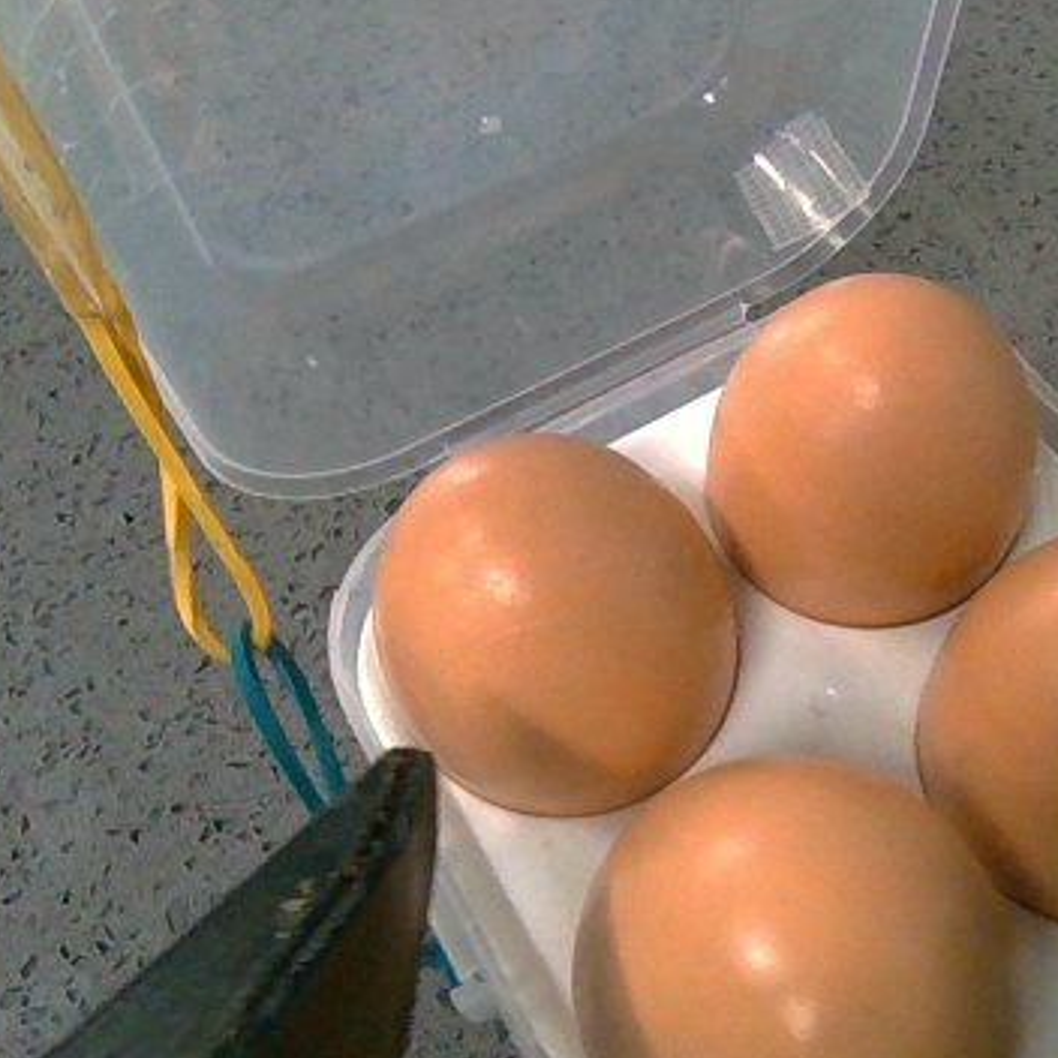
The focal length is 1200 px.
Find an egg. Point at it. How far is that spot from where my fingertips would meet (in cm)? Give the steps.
Where the fingertips would meet: at (775, 788), depth ≈ 10.0 cm
Egg: at (876, 431), depth ≈ 13.6 cm
Ahead = object depth − fingertip depth = 13.6 − 10.0 = 3.6 cm
Right of the fingertips ≈ 1.4 cm
Down from the fingertips ≈ -3.3 cm
Total distance = √(ahead² + right² + down²) = √(3.6² + 1.4² + (-3.3)²) = 5.1 cm
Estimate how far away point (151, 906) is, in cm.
16.3
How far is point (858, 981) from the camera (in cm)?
10.1
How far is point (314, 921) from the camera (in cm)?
7.5
